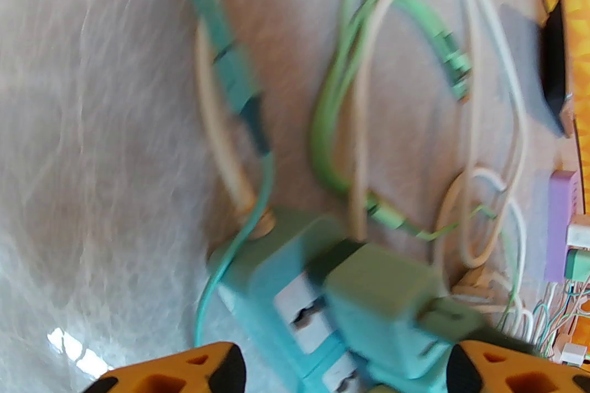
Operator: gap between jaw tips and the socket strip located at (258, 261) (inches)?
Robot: about 1.6 inches
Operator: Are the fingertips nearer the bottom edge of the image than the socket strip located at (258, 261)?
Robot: yes
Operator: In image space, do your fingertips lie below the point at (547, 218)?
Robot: yes
